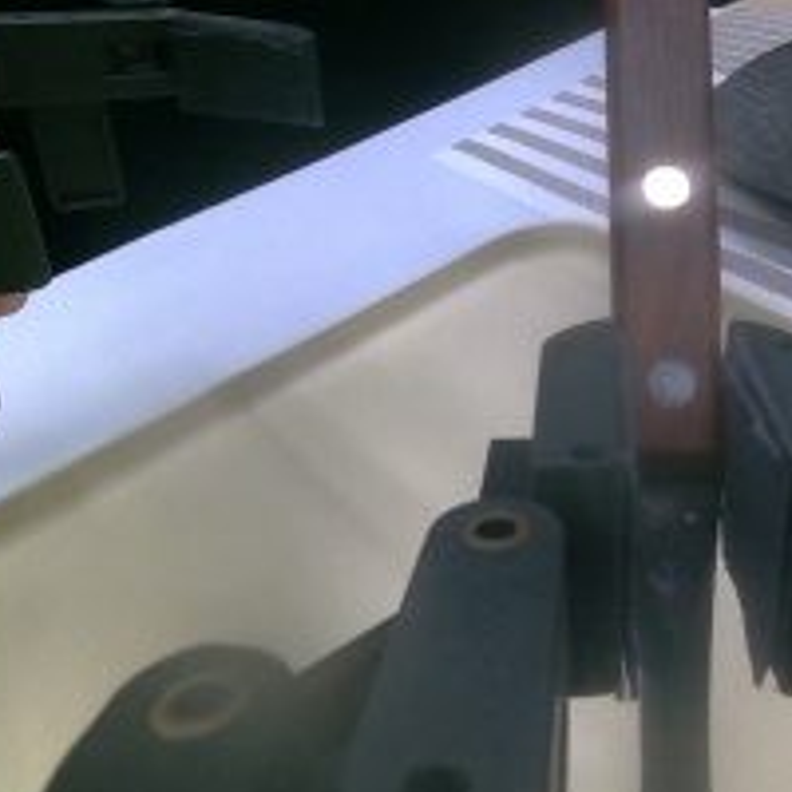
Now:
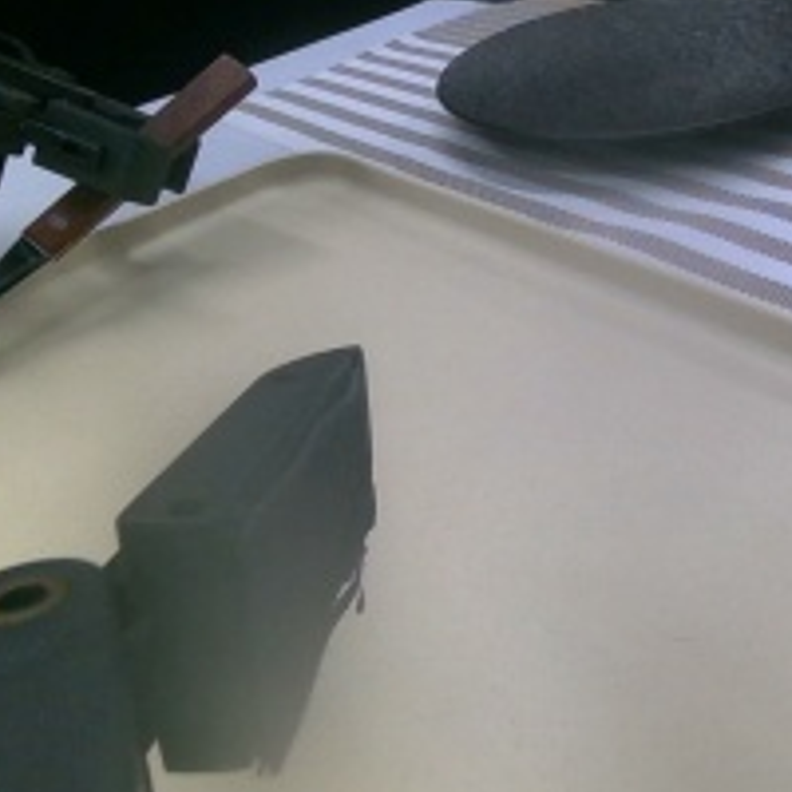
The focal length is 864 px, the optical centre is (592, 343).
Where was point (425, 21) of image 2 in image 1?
hidden
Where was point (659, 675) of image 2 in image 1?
out of view
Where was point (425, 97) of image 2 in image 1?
hidden
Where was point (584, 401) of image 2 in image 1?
out of view
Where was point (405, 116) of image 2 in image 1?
hidden
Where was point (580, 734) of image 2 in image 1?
out of view
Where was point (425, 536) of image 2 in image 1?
out of view
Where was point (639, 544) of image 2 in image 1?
out of view
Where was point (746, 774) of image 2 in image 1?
out of view
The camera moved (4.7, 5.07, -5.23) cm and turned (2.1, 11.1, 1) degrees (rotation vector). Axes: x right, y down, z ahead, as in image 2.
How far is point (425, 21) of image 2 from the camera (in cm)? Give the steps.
Same point in image 1: hidden, so can't triangulate
Depth ≈ 59.0 cm
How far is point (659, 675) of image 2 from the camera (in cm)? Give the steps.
Same point in image 1: out of view, so can't triangulate
Depth ≈ 16.7 cm
